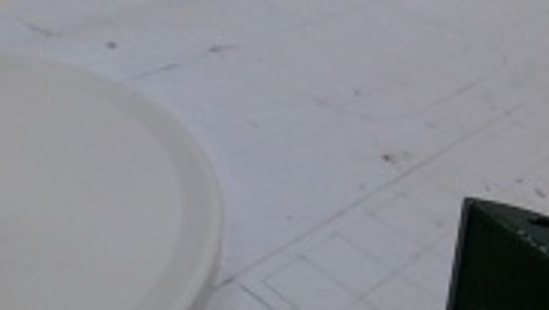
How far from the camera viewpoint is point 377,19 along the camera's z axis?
0.43m

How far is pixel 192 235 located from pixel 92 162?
5.0 centimetres

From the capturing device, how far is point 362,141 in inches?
11.70

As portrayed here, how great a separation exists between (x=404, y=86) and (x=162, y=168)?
0.532 feet

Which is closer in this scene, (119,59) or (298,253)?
(298,253)

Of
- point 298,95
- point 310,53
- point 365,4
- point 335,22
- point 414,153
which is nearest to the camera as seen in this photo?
point 414,153

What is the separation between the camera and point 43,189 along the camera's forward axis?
209mm

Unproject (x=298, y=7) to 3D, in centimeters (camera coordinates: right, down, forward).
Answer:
(1.3, -9.2, 43.4)

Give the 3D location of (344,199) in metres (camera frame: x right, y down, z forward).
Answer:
(0.025, 0.017, 0.257)

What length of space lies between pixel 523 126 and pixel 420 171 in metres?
0.08

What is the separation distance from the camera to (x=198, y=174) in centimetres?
23.3

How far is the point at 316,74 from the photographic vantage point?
350 millimetres

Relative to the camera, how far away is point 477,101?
1.149 feet

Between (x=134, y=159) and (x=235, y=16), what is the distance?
0.19 meters

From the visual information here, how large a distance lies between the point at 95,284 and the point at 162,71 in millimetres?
167

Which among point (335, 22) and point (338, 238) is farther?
point (335, 22)

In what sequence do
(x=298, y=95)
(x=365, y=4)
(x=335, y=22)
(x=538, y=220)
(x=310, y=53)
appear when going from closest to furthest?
(x=538, y=220) < (x=298, y=95) < (x=310, y=53) < (x=335, y=22) < (x=365, y=4)

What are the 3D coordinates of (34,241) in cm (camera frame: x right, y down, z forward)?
(-7.1, 2.5, 18.6)

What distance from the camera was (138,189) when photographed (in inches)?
8.63

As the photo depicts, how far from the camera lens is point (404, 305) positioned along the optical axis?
0.21 metres

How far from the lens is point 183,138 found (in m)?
0.25

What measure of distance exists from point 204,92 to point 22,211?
13.4 centimetres

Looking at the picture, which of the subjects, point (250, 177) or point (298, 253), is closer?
point (298, 253)
